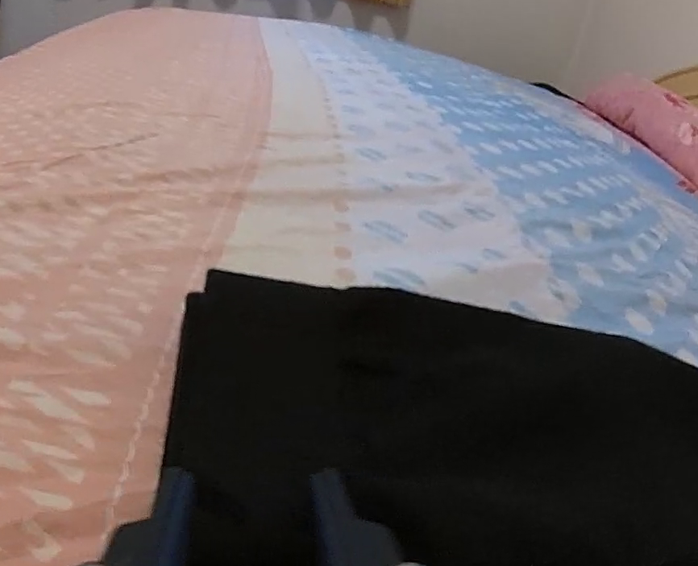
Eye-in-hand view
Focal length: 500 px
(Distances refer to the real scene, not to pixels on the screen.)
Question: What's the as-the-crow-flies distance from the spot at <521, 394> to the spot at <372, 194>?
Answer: 223mm

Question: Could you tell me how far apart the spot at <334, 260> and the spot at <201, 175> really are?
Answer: 117mm

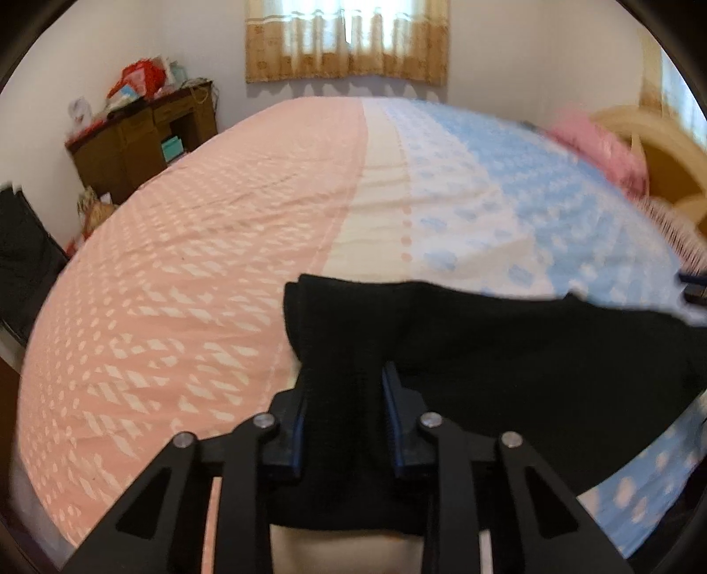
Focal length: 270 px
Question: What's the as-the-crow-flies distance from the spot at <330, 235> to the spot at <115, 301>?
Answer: 209mm

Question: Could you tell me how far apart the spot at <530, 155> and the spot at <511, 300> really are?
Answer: 684mm

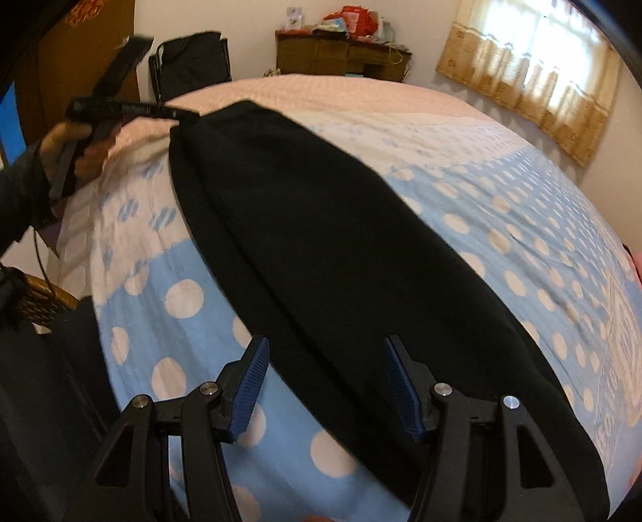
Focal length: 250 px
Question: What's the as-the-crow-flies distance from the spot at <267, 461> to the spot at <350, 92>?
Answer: 682mm

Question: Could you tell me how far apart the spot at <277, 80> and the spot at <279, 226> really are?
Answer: 538mm

